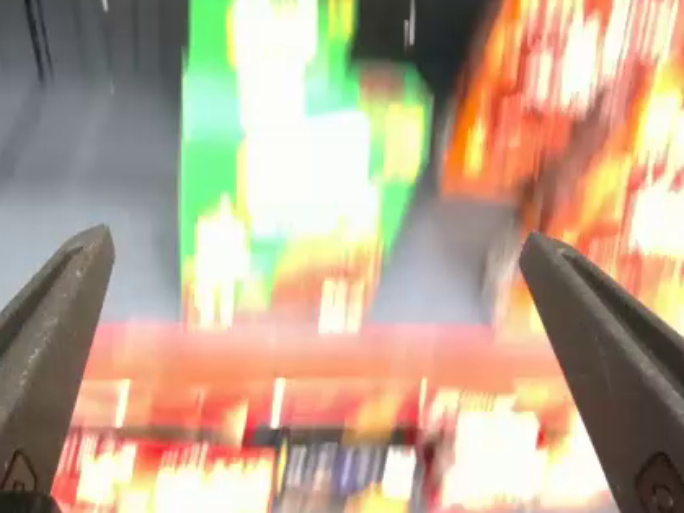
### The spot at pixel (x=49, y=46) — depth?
Around 18.3 in

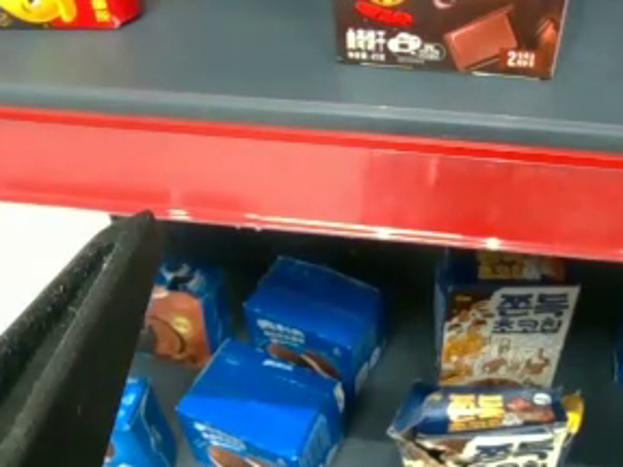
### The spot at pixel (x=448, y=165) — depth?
Around 10.1 in

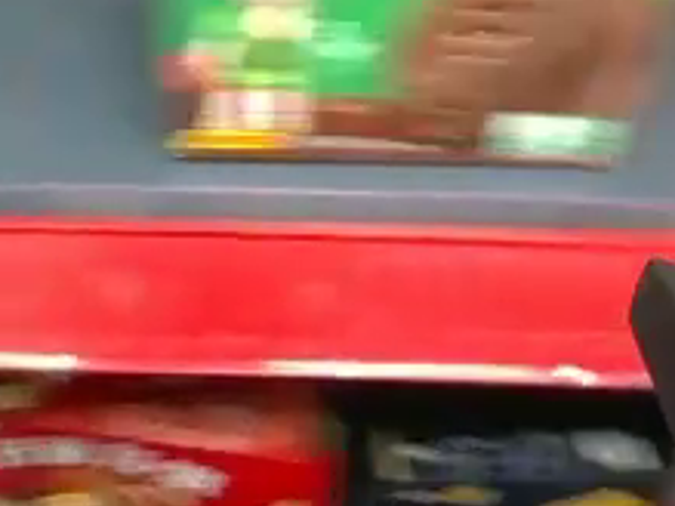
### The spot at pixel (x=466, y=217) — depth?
Around 10.1 in

